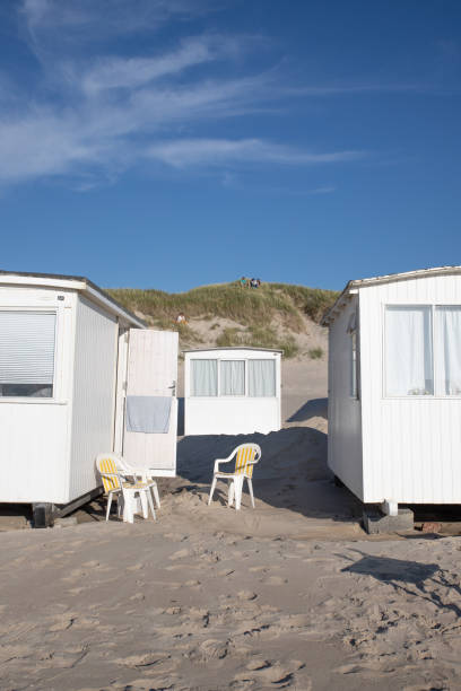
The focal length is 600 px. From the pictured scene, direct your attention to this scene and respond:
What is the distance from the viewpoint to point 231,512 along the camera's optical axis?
7742mm

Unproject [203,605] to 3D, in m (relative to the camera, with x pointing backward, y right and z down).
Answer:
(-3.83, -0.17, 1.66)

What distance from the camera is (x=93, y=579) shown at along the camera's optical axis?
4.44 meters

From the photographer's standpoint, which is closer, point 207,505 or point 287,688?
point 287,688

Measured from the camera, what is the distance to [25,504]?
749 cm

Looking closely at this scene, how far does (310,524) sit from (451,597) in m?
3.39

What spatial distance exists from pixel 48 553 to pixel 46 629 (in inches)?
66.2

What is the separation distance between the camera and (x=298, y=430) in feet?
41.4

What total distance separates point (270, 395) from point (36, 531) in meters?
11.5

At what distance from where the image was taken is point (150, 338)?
29.4 feet

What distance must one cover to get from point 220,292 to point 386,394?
27.1 m

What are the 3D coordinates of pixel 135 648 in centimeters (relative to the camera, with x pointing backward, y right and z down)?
(-318, -51, 161)

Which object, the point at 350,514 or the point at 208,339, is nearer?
the point at 350,514

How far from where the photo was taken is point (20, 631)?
11.3ft

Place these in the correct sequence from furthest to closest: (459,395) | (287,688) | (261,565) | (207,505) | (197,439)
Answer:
(197,439) → (207,505) → (459,395) → (261,565) → (287,688)

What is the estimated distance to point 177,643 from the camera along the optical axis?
325 cm

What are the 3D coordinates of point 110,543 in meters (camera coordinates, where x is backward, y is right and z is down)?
(-5.50, -1.10, 1.82)

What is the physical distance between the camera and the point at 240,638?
10.8ft

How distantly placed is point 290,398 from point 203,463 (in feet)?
31.9

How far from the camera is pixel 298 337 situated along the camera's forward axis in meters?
31.0

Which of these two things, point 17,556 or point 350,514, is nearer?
point 17,556

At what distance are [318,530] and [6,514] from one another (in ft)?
12.0

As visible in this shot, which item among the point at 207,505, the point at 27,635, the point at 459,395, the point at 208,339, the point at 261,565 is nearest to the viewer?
the point at 27,635
